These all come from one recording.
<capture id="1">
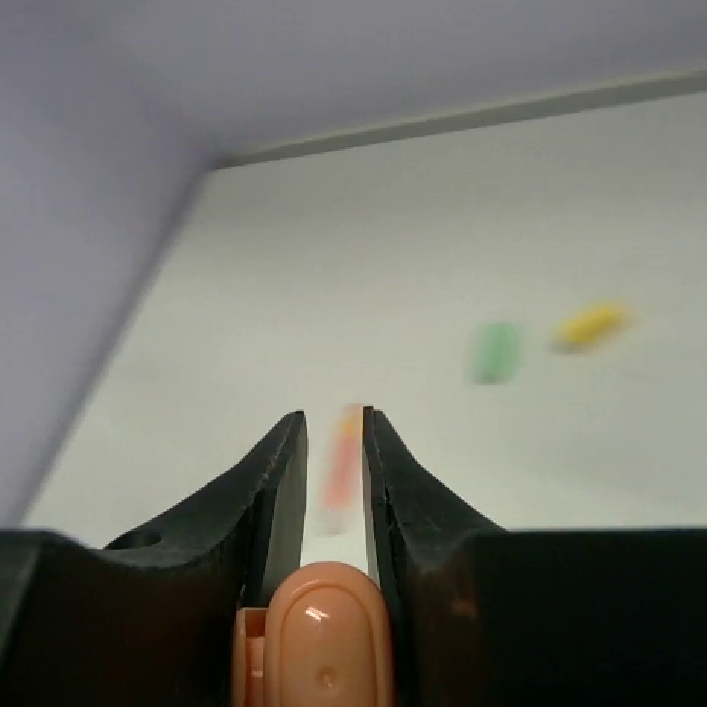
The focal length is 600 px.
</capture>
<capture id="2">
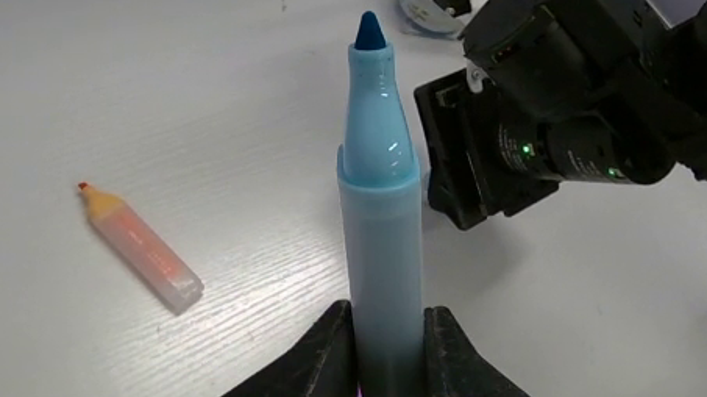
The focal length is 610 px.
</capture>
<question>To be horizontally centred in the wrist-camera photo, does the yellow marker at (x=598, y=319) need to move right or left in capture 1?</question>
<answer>Left</answer>
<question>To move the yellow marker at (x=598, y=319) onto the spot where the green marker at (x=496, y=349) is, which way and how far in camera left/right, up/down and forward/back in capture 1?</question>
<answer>2.3 in to the left, 0.8 in down, 1.8 in forward</answer>
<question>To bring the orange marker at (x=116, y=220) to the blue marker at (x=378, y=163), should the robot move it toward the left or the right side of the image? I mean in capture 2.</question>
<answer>Right</answer>
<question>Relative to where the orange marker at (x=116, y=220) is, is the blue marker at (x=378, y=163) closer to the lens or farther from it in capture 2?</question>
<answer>Closer</answer>
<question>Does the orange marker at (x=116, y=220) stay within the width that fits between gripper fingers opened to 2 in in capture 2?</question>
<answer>Yes</answer>
